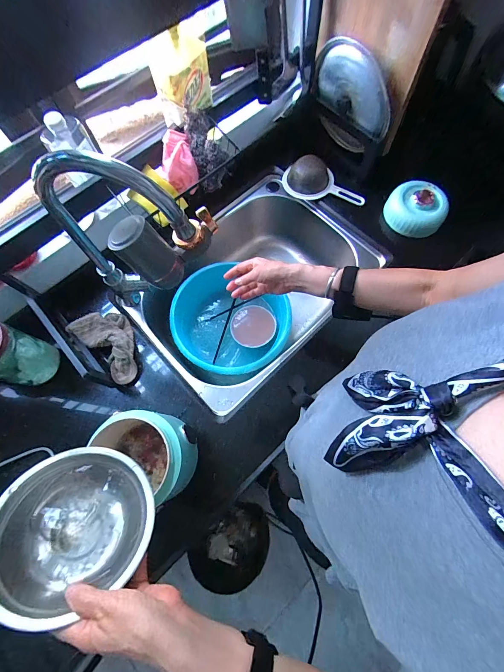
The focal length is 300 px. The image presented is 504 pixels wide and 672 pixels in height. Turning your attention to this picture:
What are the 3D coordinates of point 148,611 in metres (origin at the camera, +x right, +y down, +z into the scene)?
(-0.096, 0.255, 0.278)

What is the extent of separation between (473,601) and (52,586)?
39.2 cm

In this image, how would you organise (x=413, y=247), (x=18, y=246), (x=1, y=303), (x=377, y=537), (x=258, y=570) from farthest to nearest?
1. (x=258, y=570)
2. (x=413, y=247)
3. (x=1, y=303)
4. (x=18, y=246)
5. (x=377, y=537)

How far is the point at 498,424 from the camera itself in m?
0.174

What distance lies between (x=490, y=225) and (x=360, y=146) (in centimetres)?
43.7

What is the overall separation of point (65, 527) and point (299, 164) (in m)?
0.851

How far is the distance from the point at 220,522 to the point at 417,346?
1098 mm

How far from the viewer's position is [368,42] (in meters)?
0.579

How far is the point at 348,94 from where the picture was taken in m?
0.664

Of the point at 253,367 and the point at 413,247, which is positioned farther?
the point at 413,247

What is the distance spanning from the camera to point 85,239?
52.6 cm

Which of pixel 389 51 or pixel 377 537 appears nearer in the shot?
pixel 377 537

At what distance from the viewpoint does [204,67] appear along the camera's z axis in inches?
22.09

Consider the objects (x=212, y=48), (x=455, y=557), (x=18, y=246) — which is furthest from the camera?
(x=212, y=48)

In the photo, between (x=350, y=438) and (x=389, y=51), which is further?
(x=389, y=51)

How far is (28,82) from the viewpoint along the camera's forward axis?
0.473 metres

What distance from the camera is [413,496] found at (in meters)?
0.194

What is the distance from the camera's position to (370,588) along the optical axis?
20.1 cm

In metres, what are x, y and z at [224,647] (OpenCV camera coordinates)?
(-0.026, 0.289, 0.278)

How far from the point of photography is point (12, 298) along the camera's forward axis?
0.601 metres

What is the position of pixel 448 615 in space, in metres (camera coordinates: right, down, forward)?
(0.105, 0.149, 0.160)

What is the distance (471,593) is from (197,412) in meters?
0.528

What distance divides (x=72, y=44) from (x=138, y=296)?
445 mm
